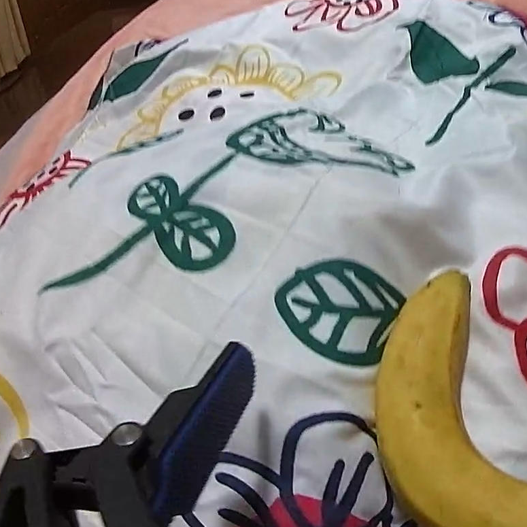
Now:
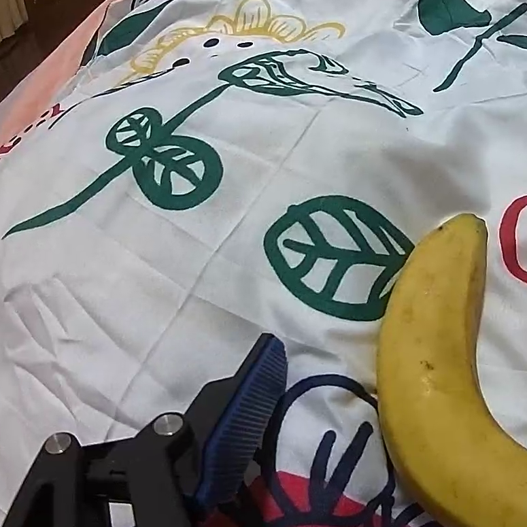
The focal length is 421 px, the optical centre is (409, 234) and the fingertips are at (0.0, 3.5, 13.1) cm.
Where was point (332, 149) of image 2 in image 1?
[332, 216]
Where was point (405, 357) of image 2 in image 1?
[398, 398]
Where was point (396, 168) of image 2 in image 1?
[389, 231]
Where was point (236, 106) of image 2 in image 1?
[244, 175]
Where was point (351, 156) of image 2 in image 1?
[349, 221]
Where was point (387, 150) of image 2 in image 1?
[380, 214]
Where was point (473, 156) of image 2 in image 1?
[460, 212]
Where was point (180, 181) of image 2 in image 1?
[198, 246]
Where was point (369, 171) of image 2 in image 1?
[365, 234]
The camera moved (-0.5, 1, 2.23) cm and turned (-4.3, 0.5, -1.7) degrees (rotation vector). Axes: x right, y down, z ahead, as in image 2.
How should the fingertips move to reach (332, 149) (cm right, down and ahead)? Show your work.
Match in image 1: (332, 216)
Lens distortion: small
With the camera's turn undone = (332, 216) rotated by (4.3, -0.5, 1.7) degrees = (329, 182)
Parallax in y = 182 - 149 = 33 px
Pixels from centre = 182 - 234 = -52 px
Depth = (focal length * move down - pixels from centre * move ahead) / parallax = (421 * 1 - (-52) * 2.23) / 33 = (421 - (-115.96)) / 33 = 536.96 / 33 = 16.3 cm
Right of the camera ~ -3.1 cm
Down from the camera ~ -3.4 cm
Offset = (right, down, depth) - fingertips = (-3.1, -3.4, 16.3) - (0.0, 3.5, 13.1) = (-3.1, -6.9, 3.2) cm
Would the fingertips close on that exact spot? no
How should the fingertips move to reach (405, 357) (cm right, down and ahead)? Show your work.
Match in image 1: (398, 398)
Lens distortion: small
With the camera's turn undone = (398, 398) rotated by (4.3, -0.5, 1.7) degrees = (390, 362)
Parallax in x = 390 - 405 = -15 px
Pixels from centre = 390 - 409 = -19 px
Depth = (focal length * move right - pixels from centre * move ahead) / parallax = (421 * (-0.5) - (-19) * 2.23) / (-15) = (-210.5 - (-42.37)) / (-15) = -168.13 / (-15) = 11.2 cm
Right of the camera = (x - centre x) * depth / focal length = (405 - 409) * 11.2 / 421 = -0.1 cm
Down from the camera = (y - centre y) * depth / focal length = (357 - 234) * 11.2 / 421 = 3.3 cm
Offset = (right, down, depth) - fingertips = (-0.1, 3.3, 11.2) - (0.0, 3.5, 13.1) = (-0.1, -0.2, -1.9) cm
Would the fingertips close on that exact spot? yes
